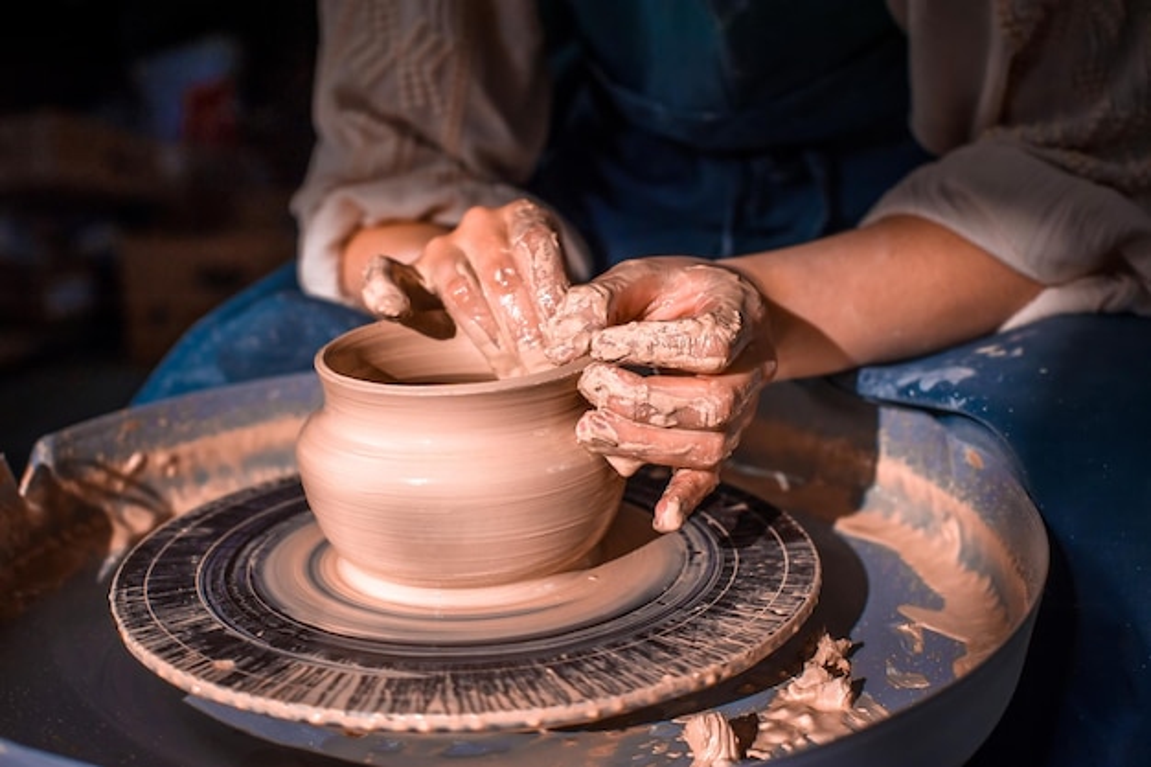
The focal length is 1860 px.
> Between the rim of clay pot at column 429, row 387 and the spot at pixel column 1048, row 74, what's closest to the camera?
The rim of clay pot at column 429, row 387 sits closer.
> If I'm looking through this camera, how far away is the potter's wheel at column 458, row 644 (millimetres)?
Approximately 776 millimetres.
> Compared with the spot at pixel column 129, row 451, is the clay pot at column 451, row 462 closer to the camera? Yes or no?
yes
> the camera and the spot at pixel column 173, row 644 less than 1000 millimetres apart? Yes or no?
yes
